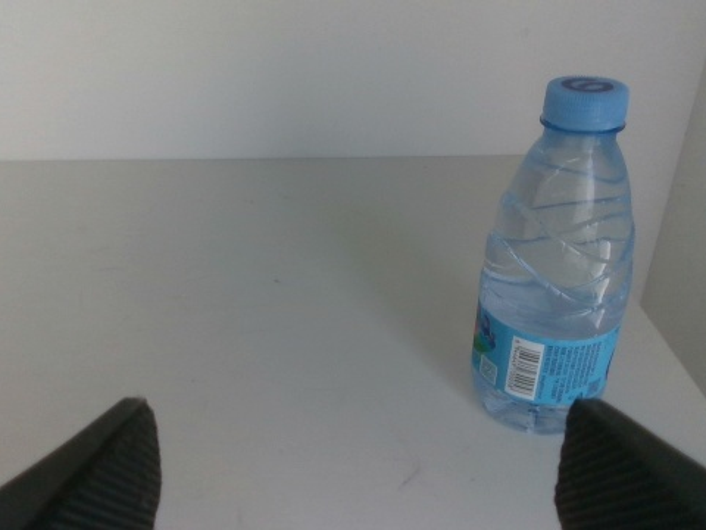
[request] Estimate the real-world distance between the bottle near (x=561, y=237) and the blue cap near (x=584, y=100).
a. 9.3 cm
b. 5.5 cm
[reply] b
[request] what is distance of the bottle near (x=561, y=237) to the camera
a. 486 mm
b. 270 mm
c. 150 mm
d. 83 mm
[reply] b
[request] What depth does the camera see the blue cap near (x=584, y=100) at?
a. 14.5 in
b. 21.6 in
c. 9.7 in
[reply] c
